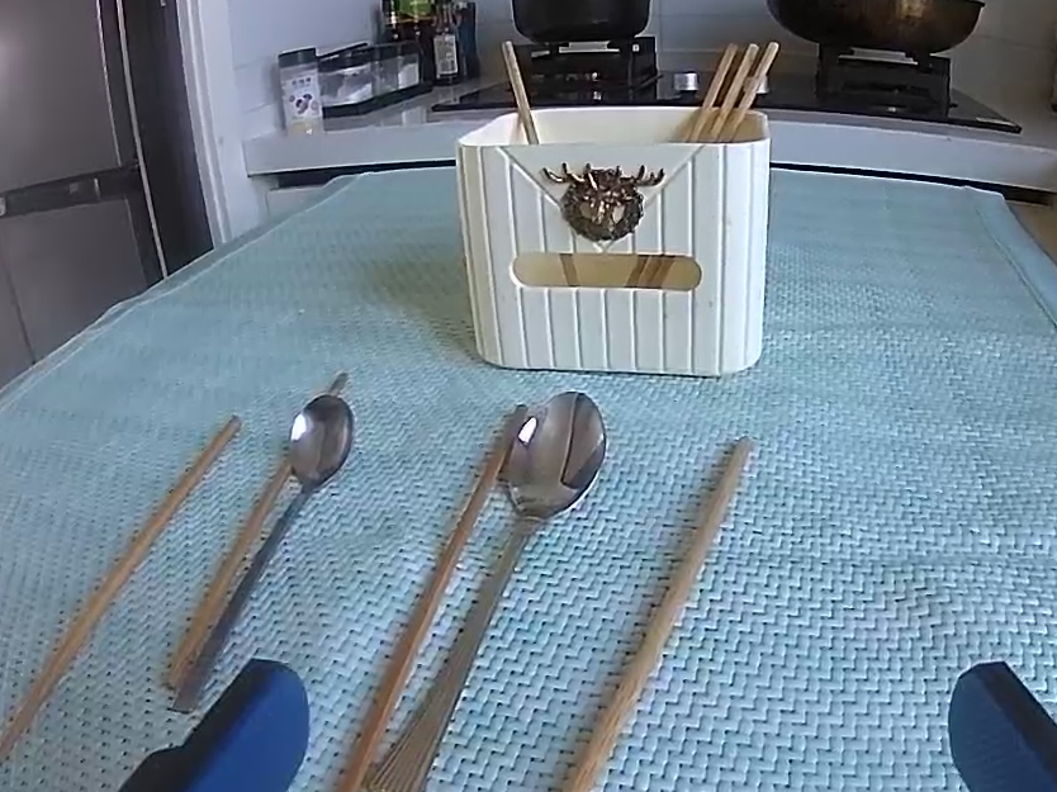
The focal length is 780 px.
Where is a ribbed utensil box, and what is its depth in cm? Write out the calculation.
Location: (616, 268)
Endpoints: (464, 240), (766, 240)
Apparent size = 766 − 464 = 302 px
Physical size ≈ 15.4 cm
Depth = focal length × physical size ÷ apparent size = 780 × 15.4 ÷ 302 = 39.8 cm
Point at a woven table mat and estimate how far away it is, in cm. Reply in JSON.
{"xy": [892, 572], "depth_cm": 27.3}
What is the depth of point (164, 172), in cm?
87.8
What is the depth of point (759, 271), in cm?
38.8
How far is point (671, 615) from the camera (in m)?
0.26
